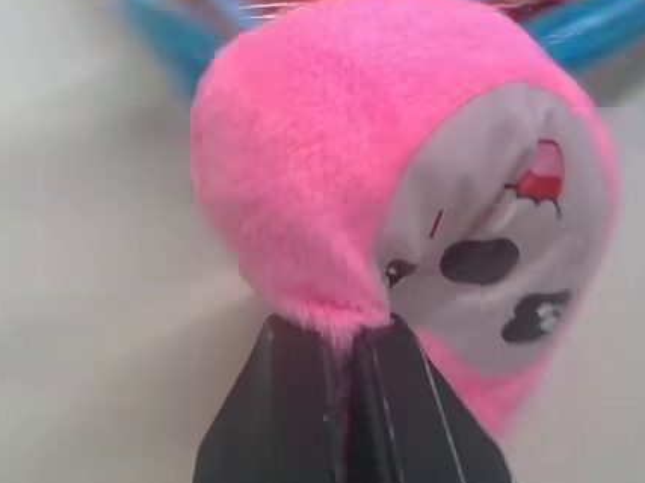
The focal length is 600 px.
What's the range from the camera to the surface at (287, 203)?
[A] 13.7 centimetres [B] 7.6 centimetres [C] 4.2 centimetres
B
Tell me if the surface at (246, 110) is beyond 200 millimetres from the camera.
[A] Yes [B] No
B
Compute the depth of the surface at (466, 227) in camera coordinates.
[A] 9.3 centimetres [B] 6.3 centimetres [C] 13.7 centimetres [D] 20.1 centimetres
A
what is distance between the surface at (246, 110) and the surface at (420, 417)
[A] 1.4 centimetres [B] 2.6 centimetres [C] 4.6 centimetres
C
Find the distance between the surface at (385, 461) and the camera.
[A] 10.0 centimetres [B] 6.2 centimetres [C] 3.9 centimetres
B
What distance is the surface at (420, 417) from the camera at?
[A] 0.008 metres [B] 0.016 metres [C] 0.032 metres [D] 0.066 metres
D
